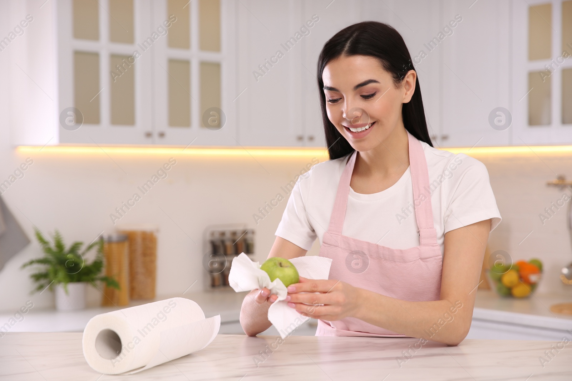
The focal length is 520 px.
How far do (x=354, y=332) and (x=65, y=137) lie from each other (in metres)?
1.51

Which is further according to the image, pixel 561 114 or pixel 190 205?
pixel 190 205

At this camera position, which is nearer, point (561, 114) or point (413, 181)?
point (413, 181)

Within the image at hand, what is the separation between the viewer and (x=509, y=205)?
2631mm

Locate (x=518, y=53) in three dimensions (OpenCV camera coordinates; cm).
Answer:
(103, -60, 228)

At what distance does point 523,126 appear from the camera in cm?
227

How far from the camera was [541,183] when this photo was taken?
2.52 meters

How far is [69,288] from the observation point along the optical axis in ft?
7.28

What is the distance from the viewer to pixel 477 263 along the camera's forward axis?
104 cm

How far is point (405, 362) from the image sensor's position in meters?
0.85

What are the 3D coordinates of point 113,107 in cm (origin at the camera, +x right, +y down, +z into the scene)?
(-74, -35, 219)

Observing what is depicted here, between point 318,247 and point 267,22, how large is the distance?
1.29 m

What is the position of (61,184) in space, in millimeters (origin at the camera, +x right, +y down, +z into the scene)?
(-1022, -25, 2350)

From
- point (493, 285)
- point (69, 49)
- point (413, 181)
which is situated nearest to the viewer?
point (413, 181)

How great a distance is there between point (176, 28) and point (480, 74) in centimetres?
140

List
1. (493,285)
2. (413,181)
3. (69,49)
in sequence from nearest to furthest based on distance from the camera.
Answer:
(413,181), (69,49), (493,285)

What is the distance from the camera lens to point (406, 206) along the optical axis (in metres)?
1.19

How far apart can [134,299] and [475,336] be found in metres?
1.54

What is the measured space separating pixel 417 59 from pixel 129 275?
169cm

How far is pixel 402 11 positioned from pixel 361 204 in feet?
5.28

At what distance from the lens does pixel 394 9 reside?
253 centimetres

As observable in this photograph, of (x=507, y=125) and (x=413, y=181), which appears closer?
(x=413, y=181)

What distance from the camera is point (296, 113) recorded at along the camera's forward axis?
255cm
